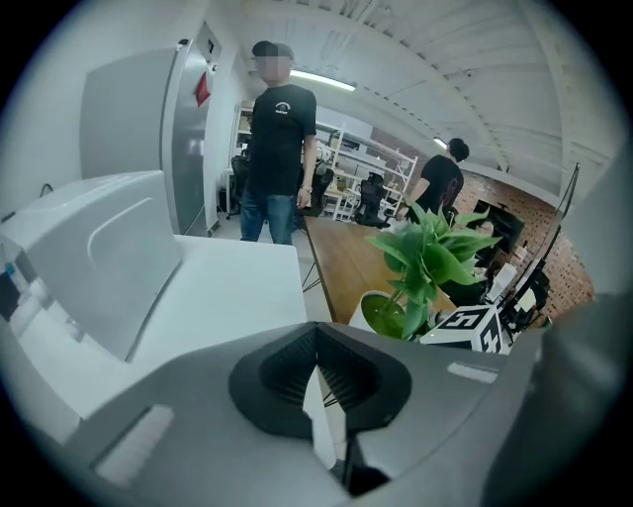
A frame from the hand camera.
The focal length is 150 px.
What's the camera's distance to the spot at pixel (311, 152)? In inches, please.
About 31.1 in.
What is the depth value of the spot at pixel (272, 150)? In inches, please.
About 28.1 in.
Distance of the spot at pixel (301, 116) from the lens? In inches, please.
About 25.6 in.
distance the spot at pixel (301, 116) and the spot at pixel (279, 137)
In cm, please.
About 17.0 cm.
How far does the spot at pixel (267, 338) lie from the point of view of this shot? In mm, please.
About 76 mm.
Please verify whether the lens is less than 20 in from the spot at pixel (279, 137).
No.
